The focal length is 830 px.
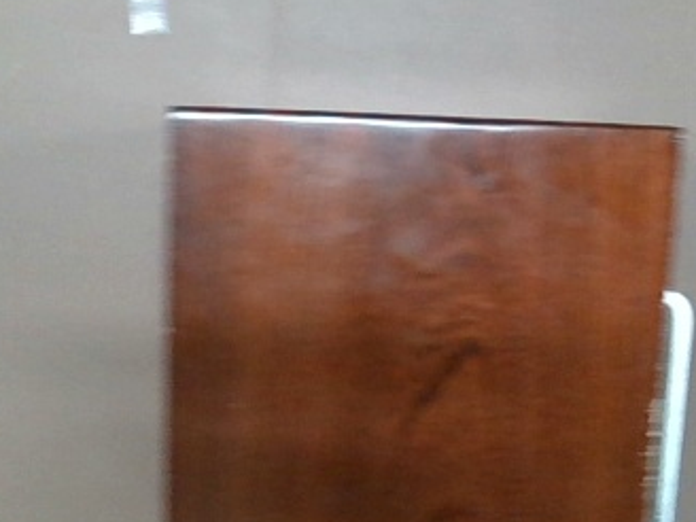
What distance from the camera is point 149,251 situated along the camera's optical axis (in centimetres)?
62.1

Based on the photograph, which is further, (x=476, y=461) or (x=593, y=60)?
(x=593, y=60)

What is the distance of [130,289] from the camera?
2.048 ft

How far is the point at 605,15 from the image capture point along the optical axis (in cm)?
60.6

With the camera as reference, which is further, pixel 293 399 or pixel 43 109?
pixel 43 109

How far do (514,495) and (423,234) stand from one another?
14.7 cm

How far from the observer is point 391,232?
0.414 metres

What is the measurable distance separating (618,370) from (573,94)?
0.857ft

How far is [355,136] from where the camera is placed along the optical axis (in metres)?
0.407

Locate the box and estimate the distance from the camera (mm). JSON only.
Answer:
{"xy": [408, 429], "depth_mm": 429}

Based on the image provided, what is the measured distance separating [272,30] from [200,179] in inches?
9.21

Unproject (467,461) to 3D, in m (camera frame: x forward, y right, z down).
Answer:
(0.432, 0.062, 0.105)

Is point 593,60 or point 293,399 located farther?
point 593,60

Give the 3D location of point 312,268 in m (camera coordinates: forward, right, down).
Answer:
(0.415, -0.018, 0.004)

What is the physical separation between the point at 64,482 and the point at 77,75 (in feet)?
1.035

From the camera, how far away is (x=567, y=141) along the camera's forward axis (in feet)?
1.347

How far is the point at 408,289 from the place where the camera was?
41.8 cm

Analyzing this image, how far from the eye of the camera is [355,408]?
426 millimetres
